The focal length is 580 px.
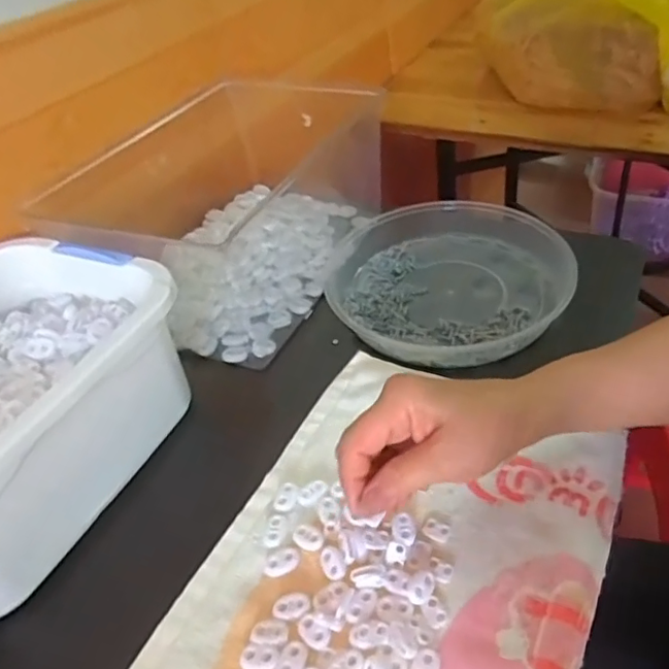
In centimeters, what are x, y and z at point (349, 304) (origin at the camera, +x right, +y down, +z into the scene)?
(1.8, -2.9, 57.2)

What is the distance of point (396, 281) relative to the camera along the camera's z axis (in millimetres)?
594

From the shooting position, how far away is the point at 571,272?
52.6cm

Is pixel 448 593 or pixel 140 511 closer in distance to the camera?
pixel 448 593

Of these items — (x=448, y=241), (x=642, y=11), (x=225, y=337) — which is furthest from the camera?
(x=642, y=11)

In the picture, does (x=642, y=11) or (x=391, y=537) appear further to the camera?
(x=642, y=11)

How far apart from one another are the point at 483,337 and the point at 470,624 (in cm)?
25.2

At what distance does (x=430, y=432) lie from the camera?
0.329 meters

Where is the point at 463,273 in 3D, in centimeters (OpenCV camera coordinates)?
(13.5, -6.3, 59.2)

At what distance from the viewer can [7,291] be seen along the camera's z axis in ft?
1.695

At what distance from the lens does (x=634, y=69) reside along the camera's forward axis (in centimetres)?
83.1

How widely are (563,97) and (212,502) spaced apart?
2.582ft

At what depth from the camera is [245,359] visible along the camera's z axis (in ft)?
1.779

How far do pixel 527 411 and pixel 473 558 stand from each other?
0.110 meters

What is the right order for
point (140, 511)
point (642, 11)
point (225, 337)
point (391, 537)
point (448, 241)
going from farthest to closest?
point (642, 11)
point (448, 241)
point (225, 337)
point (140, 511)
point (391, 537)

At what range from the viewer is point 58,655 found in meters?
0.428

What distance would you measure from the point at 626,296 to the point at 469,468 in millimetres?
367

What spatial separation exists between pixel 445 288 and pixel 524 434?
0.276 m

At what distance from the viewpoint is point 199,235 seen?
67.4 centimetres

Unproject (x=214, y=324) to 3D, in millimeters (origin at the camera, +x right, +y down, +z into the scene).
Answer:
(-108, -10, 575)

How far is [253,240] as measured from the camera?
665 millimetres

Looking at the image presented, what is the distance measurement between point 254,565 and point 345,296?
274mm

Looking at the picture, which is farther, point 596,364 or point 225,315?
point 225,315
